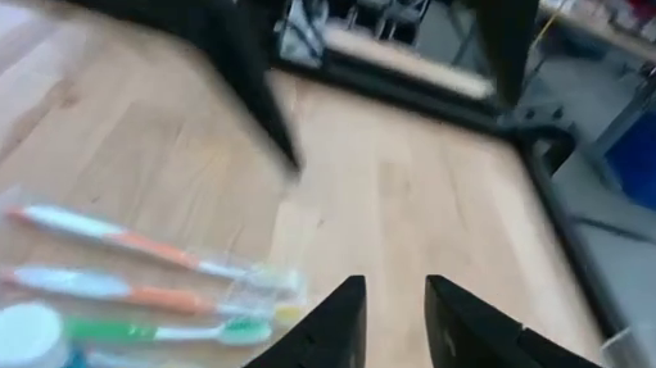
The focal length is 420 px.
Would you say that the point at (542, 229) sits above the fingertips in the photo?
Yes.
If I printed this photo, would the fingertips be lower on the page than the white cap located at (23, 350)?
No.
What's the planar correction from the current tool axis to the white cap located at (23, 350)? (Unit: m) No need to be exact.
0.12 m to the left / 0.03 m down.
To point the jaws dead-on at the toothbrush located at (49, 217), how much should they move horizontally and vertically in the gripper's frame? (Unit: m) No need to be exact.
0.20 m to the left / 0.03 m down.
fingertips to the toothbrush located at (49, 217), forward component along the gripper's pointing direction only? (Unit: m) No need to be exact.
0.15 m.
